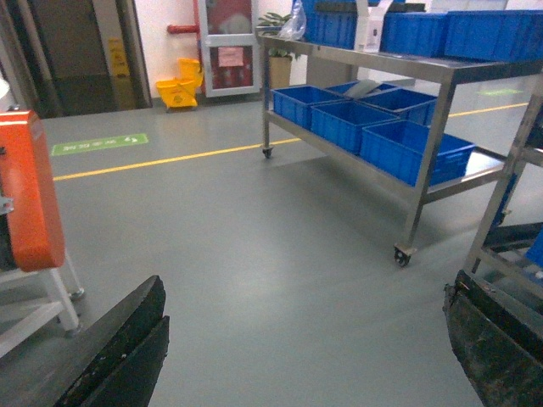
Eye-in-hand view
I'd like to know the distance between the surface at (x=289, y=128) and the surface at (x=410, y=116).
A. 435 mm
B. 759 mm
B

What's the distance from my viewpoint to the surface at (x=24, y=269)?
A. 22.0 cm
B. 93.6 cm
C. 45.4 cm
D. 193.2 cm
B

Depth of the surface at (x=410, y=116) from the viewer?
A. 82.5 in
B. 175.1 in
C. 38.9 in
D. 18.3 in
A

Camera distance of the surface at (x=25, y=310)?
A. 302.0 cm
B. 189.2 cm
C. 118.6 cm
C

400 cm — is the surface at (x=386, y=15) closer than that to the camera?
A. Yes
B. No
A

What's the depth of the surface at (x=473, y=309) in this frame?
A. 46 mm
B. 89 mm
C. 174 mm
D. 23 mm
B

